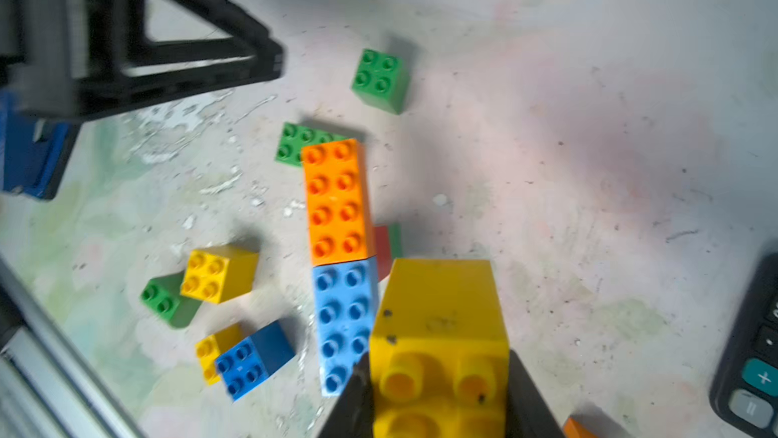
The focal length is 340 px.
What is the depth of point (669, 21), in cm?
28.3
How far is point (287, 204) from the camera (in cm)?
29.6
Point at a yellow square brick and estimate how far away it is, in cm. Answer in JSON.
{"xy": [209, 347], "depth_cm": 25.9}
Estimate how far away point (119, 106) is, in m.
0.132
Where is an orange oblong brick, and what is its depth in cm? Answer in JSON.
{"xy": [333, 163], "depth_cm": 19.2}
